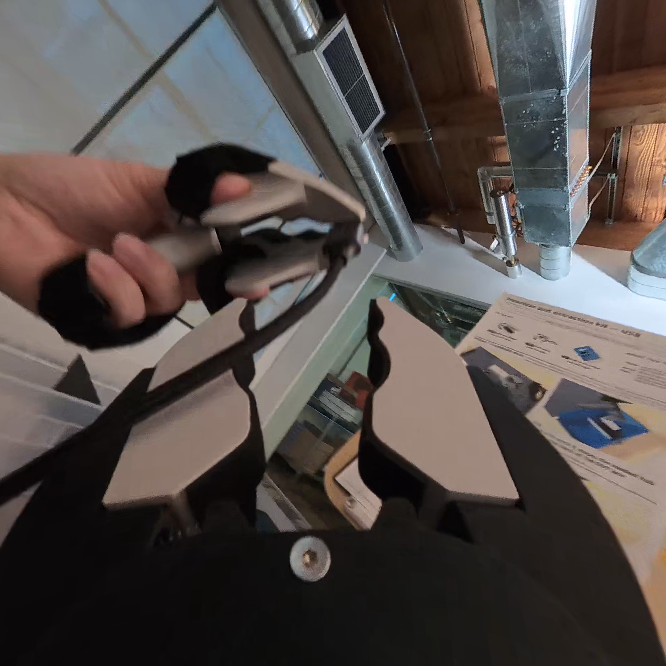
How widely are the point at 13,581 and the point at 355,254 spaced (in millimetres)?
141

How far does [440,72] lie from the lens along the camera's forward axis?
2607mm

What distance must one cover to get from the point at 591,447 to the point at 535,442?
438 millimetres

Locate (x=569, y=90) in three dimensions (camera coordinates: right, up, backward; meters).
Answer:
(1.109, 1.152, -1.639)

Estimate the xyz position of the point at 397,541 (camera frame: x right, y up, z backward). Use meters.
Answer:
(0.010, -0.031, -0.054)

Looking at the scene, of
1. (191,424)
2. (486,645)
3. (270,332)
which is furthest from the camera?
(270,332)

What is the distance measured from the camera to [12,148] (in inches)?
75.23

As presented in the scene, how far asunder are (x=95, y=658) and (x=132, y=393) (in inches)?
2.02

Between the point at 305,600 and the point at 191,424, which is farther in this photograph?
the point at 191,424

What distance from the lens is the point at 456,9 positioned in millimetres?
2201

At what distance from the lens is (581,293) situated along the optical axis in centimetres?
272.4

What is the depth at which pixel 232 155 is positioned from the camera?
6.68 inches

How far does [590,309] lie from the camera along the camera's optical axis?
263.7 cm

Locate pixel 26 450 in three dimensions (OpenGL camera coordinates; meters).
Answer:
(-0.264, -0.100, -0.284)

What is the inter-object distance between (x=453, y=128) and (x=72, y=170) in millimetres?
3032

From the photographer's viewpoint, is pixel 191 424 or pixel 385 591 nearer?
pixel 385 591

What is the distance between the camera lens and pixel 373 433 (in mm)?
75

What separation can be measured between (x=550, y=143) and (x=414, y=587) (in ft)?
7.948

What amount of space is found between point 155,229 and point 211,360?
137mm

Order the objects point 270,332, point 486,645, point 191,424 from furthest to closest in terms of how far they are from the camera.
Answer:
point 270,332 → point 191,424 → point 486,645

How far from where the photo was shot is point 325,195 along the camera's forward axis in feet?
0.514

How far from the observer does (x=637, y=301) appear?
2518 mm

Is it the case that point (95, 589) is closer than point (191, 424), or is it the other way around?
point (95, 589)
